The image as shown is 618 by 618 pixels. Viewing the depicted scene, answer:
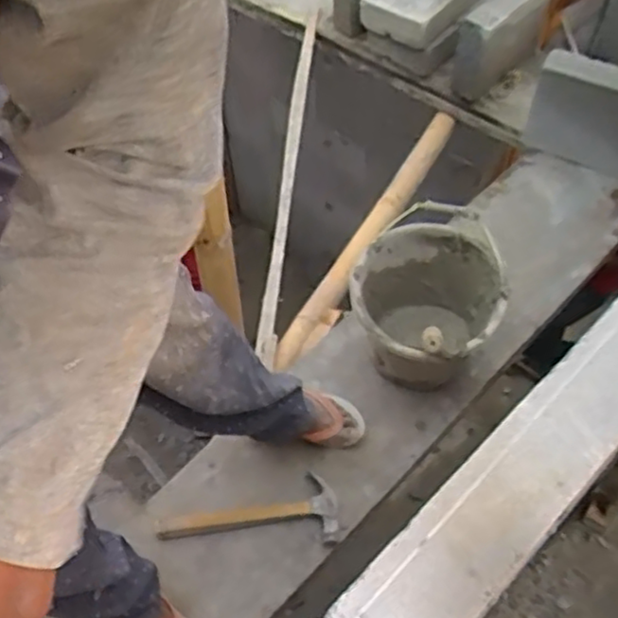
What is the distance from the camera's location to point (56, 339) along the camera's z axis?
12.19 inches

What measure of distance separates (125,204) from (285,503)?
3.116 ft

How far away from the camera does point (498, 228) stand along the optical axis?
157.4 centimetres

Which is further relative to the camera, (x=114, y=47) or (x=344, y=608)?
(x=344, y=608)

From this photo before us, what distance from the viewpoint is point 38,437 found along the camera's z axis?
291mm

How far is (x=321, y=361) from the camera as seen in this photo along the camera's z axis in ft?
4.624

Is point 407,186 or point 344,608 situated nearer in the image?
point 344,608

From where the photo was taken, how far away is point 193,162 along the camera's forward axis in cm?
35.3

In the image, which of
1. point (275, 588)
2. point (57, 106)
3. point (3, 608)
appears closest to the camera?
point (3, 608)

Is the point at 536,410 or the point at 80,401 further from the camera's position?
the point at 536,410

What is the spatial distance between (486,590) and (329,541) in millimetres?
713

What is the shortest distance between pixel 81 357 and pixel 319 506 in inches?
36.32

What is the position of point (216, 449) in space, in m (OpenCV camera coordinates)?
(-0.174, 0.262, 1.261)

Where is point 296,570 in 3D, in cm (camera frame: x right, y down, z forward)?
(-2.1, 44.1, 111.7)

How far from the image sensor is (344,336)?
4.663 ft

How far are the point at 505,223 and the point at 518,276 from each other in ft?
0.511

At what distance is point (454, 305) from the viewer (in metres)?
1.345

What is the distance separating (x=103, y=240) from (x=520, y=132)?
1.697m

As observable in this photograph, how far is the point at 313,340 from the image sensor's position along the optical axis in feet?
5.169

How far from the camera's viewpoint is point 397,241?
4.378ft

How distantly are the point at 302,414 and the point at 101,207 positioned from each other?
88.0 cm

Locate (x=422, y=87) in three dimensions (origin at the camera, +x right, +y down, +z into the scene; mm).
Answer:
(313, -604, 2017)

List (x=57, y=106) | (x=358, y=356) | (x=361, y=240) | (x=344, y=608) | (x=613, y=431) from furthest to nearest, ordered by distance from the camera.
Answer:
(x=361, y=240), (x=358, y=356), (x=613, y=431), (x=344, y=608), (x=57, y=106)
